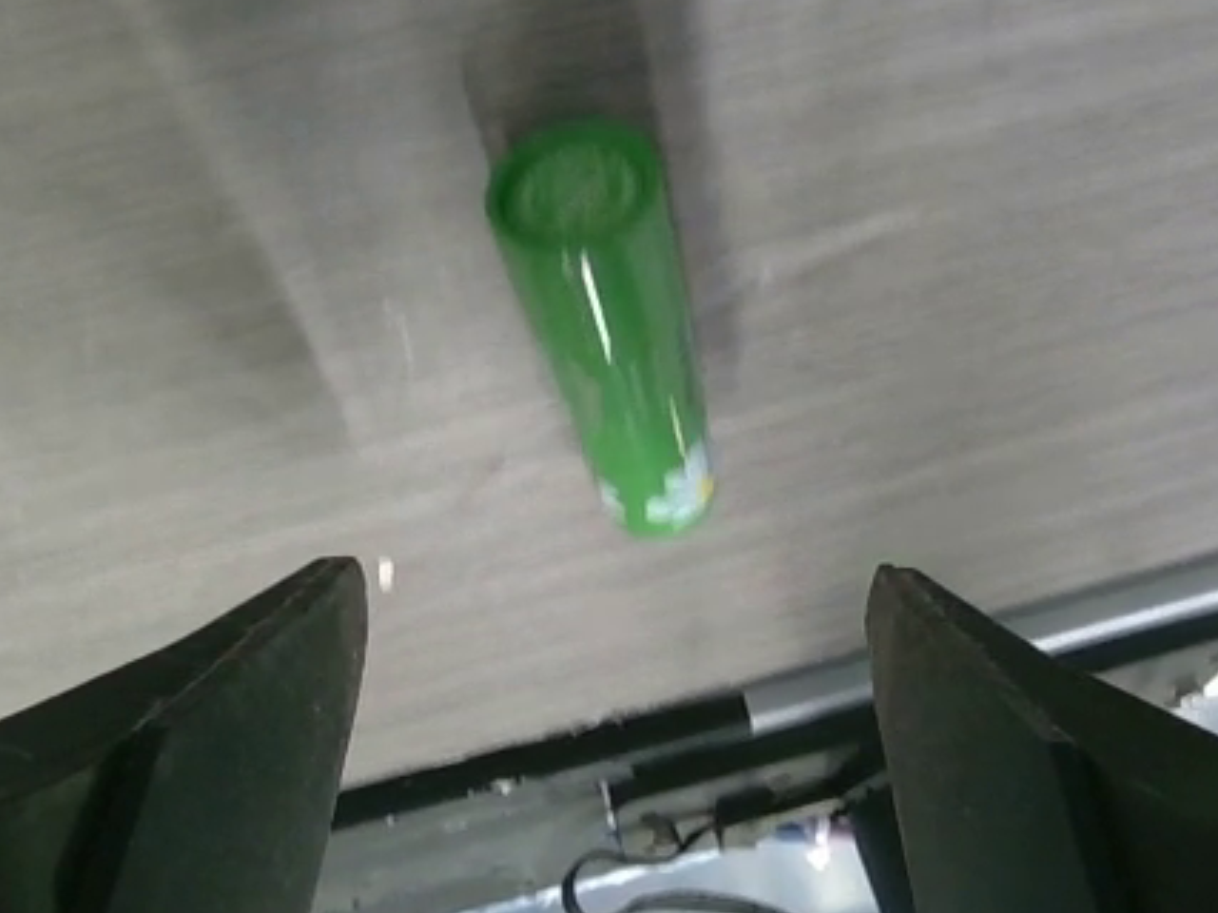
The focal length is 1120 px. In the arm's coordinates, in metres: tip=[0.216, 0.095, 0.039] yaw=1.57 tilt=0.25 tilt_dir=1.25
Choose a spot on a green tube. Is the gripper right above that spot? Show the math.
Green tube: at (606, 329)
Where the gripper would land: (582, 479)
Offset right in the image: about 0.003 m
Offset up in the image: about 0.037 m
Image right, in the arm's axes = (cos(yaw), sin(yaw)) = (cos(1.57), sin(1.57)) = (0.001, 1.000)
Image up, in the arm's axes = (-sin(yaw), cos(yaw)) = (-1.000, 0.001)
Move = offset right * image right + offset up * image up = 0.003 * (0.001, 1.000) + 0.037 * (-1.000, 0.001) = (-0.037, 0.003) m
Goal = tip + move = (0.216, 0.095) + (-0.037, 0.003) = (0.179, 0.098) m
Distance to move = sqrt((-0.037)^2 + 0.003^2) = 0.037 m
Lined up (within 0.02 m)? 0.037 >= 0.02, so no
